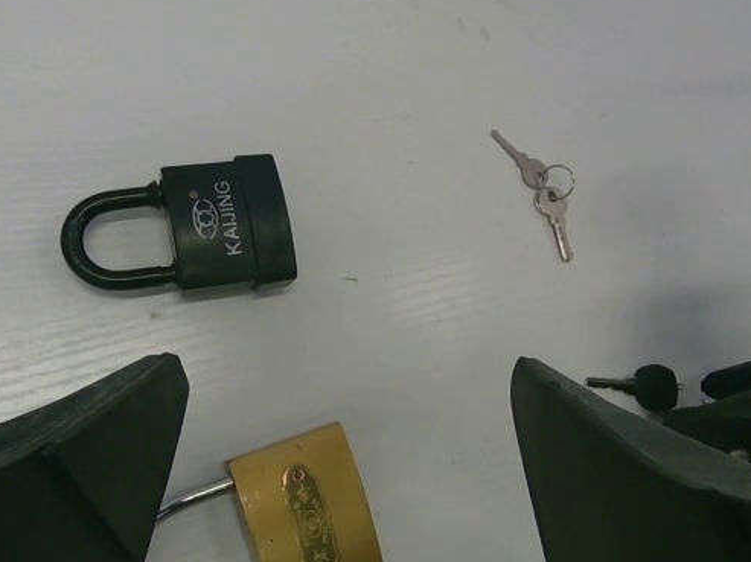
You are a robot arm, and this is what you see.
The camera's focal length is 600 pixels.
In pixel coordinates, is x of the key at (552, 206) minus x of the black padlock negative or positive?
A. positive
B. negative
A.
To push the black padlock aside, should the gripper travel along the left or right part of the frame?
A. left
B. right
A.
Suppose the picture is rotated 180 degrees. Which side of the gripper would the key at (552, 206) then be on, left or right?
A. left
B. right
A.
